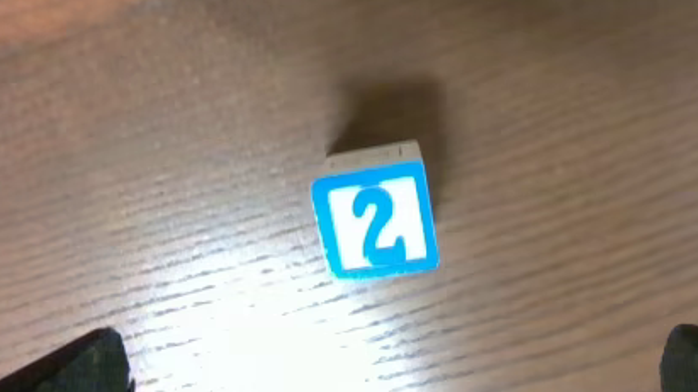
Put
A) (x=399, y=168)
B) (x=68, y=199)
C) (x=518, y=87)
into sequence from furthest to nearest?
(x=68, y=199)
(x=518, y=87)
(x=399, y=168)

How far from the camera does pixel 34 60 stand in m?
0.17

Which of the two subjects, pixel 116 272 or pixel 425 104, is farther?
pixel 116 272

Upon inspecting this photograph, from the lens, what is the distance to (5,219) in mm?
184

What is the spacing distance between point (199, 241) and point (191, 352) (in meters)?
0.04

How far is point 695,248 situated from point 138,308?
0.18 m

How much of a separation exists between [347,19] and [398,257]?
70 millimetres

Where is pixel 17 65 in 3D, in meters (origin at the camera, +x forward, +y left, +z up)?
(0.170, 0.099, 0.040)

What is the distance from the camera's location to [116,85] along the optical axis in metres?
0.17

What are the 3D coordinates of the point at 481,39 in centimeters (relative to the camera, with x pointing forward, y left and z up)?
(15.7, -3.9, 4.6)

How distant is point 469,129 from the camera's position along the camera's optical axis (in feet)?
0.54

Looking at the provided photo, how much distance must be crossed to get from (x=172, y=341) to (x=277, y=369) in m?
0.04

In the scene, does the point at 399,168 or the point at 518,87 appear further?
the point at 518,87

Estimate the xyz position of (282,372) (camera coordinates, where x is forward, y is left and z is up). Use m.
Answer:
(0.190, 0.022, -0.059)

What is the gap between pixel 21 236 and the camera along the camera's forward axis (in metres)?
0.18

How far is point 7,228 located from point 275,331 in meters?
0.09

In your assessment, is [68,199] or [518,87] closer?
[518,87]

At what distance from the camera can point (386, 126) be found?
16.6cm

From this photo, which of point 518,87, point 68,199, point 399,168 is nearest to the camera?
point 399,168

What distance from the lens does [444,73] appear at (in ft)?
0.53

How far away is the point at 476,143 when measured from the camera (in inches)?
6.48

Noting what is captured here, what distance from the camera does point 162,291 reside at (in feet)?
0.61

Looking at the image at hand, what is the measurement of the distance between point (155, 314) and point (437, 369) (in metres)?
0.10
